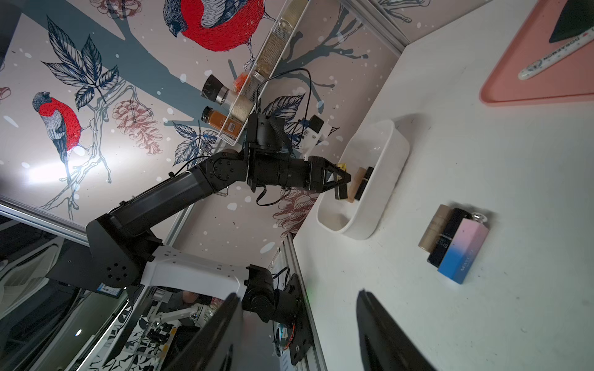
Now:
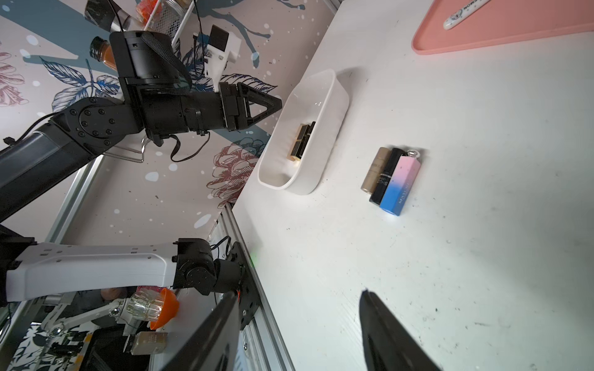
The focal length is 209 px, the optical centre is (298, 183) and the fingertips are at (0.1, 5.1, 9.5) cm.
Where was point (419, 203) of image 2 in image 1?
[486, 275]
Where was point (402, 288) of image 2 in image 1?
[460, 366]
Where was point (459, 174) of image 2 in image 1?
[538, 250]
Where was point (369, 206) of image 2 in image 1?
[427, 266]
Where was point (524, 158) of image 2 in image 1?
out of view
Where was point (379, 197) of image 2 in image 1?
[438, 259]
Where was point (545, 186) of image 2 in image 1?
out of view
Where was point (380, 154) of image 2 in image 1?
[441, 212]
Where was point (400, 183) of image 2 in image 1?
[462, 248]
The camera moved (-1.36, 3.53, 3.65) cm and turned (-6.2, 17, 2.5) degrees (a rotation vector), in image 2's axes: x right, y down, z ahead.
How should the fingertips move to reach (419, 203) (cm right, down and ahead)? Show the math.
In image 1: (486, 275)
Lens distortion: small, but non-square pixels can throw off triangulation
Depth ~ 25.2 cm
Right of the camera ~ 14.7 cm
Down from the camera ~ 2.3 cm
Offset = (right, down, depth) - fingertips = (14.7, 2.3, 25.2) - (0.1, 5.1, 9.5) = (14.6, -2.8, 15.7) cm
If I closed now, would that point be between the fingertips? no
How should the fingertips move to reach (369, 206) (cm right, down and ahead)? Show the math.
In image 1: (427, 266)
Lens distortion: small, but non-square pixels can throw off triangulation
Depth ~ 30.3 cm
Right of the camera ~ 10.3 cm
Down from the camera ~ 3.1 cm
Offset = (right, down, depth) - fingertips = (10.3, 3.1, 30.3) - (0.1, 5.1, 9.5) = (10.2, -2.0, 20.8) cm
If I closed now, would that point be between the fingertips? no
